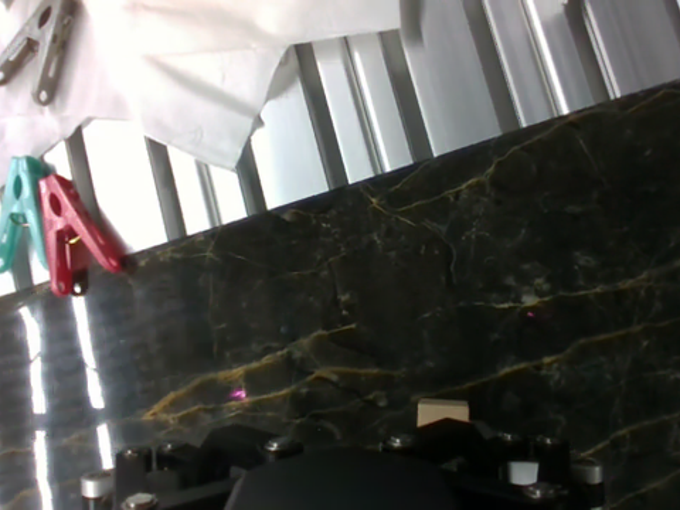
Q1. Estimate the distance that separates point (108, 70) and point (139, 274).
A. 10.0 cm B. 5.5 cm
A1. A

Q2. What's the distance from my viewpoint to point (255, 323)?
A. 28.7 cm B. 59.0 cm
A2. A

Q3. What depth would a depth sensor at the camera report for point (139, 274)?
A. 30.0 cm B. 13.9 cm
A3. A

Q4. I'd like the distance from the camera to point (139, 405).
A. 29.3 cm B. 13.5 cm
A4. A

